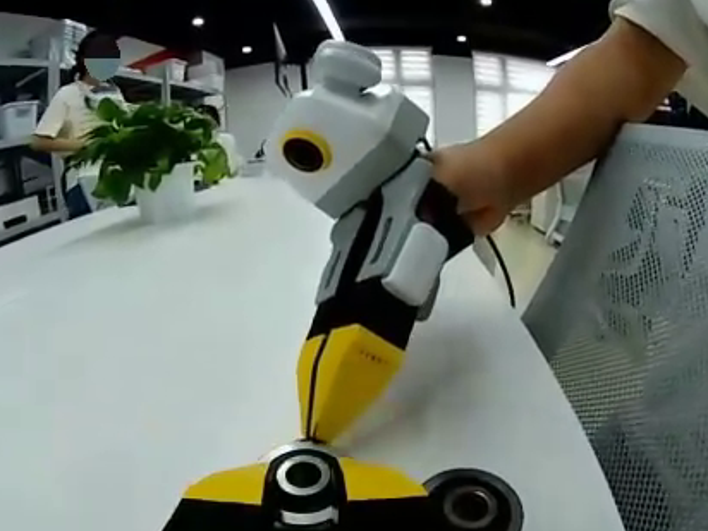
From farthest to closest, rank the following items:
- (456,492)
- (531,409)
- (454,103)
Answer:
1. (454,103)
2. (531,409)
3. (456,492)

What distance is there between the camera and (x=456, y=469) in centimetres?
11.8

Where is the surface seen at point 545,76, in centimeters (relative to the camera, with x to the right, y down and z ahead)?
(326.4, -320.5, 488.4)

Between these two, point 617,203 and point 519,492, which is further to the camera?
point 617,203

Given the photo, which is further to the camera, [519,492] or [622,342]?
[622,342]

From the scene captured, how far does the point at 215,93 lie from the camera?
13.127ft

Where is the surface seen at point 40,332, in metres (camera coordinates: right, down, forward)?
(-0.291, 0.056, 0.241)

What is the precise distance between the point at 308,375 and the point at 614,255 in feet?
0.750

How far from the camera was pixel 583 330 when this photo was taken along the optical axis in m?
0.222

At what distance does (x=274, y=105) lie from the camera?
526.6 centimetres

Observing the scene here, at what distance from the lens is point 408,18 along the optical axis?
13.634 feet

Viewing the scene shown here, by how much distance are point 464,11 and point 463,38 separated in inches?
28.94

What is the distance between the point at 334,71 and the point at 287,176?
0.064 m

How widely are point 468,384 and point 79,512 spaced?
0.704ft

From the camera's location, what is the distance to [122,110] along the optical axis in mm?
669

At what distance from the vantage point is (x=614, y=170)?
0.752ft

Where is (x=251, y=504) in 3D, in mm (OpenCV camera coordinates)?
(-24, 59, 73)

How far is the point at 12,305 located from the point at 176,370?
0.322m

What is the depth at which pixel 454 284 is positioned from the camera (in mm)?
350

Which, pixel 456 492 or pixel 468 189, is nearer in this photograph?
pixel 456 492

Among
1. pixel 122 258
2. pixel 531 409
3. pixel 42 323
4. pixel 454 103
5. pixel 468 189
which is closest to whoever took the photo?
pixel 531 409

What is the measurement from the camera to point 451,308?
0.298 metres

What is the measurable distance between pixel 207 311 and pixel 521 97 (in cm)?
623.8
